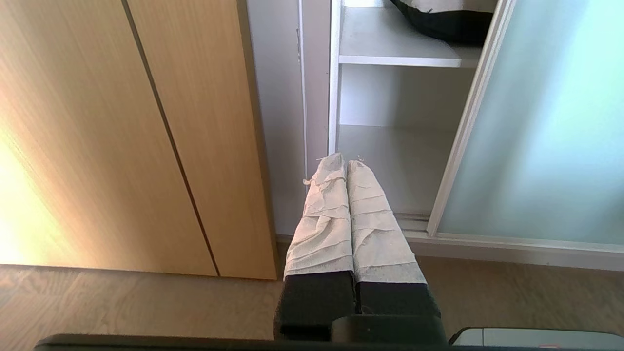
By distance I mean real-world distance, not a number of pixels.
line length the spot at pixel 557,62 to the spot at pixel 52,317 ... 123 cm.
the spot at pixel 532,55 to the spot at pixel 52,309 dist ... 120 cm.
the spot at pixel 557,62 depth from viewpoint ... 53 cm.
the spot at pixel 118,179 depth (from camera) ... 55 cm.
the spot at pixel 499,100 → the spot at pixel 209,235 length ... 62 cm.
